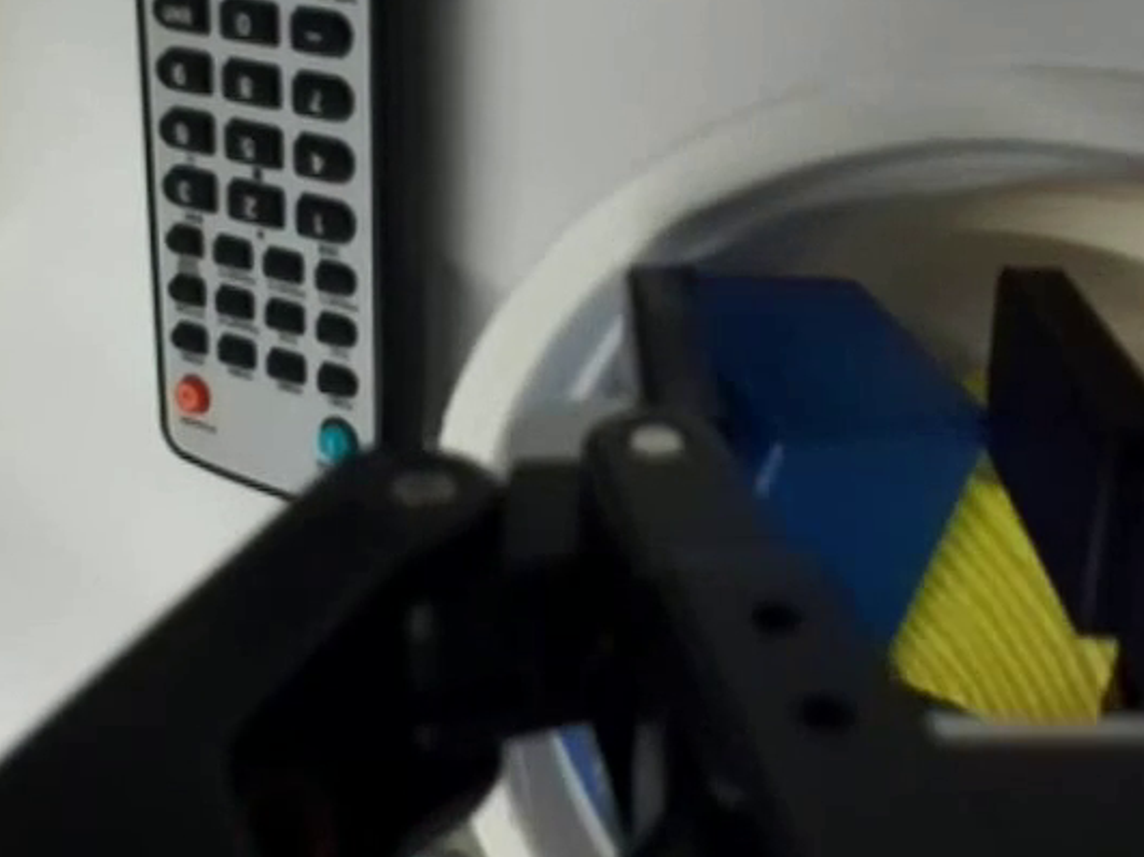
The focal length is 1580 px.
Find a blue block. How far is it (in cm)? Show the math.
Pixel: (856, 431)
Edges: (708, 277), (941, 539)
Size in pixels = sqrt((941 - 708)^2 + (539 - 277)^2) = 351 px
Physical size ≈ 3.8 cm
Distance from the camera = focal length * physical size / size in pixels = 1580 * 3.8 / 351 = 17.1 cm
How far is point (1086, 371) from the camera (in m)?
0.141
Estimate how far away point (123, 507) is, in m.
0.311
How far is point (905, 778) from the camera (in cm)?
8.2
